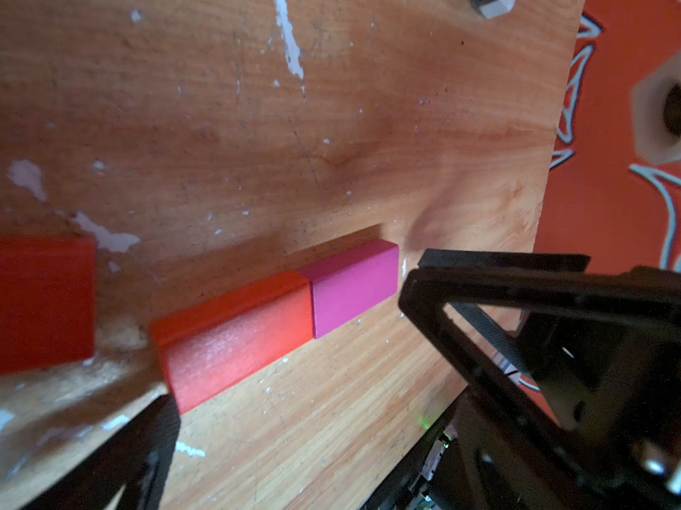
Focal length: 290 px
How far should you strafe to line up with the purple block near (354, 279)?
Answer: Right: 19 mm.
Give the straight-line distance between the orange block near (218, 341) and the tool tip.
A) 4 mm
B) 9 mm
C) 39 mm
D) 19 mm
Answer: C
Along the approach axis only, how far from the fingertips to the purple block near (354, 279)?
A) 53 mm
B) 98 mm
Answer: A
